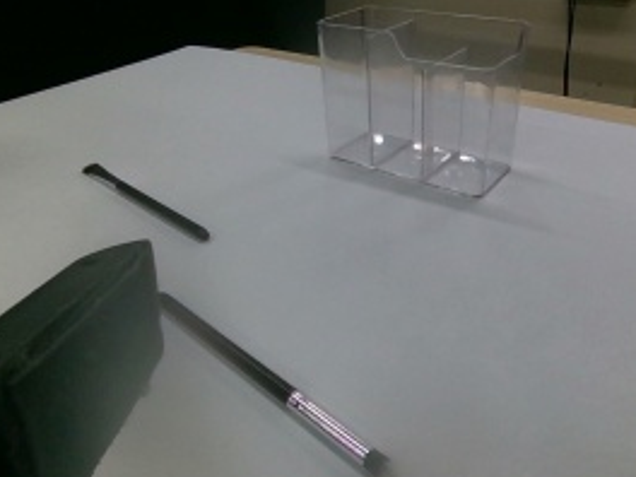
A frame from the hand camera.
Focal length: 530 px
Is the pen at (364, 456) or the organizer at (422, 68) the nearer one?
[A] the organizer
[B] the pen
B
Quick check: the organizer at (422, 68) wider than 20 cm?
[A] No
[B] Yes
A
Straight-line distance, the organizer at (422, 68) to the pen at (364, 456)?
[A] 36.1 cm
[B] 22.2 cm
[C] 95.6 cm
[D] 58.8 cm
B
